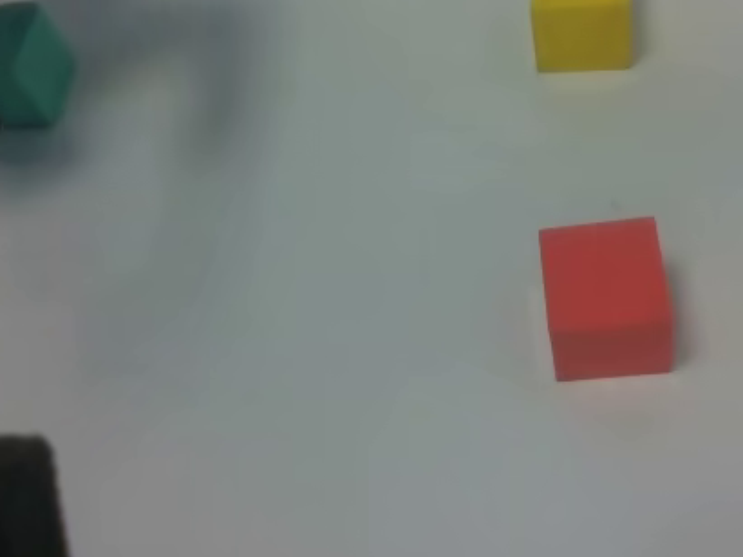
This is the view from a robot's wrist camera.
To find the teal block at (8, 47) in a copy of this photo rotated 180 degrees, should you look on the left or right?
right

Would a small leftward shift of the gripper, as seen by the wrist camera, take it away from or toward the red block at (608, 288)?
away from

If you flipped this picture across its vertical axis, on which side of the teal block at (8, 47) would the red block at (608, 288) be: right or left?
left

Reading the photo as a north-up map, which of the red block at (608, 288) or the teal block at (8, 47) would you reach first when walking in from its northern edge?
the teal block

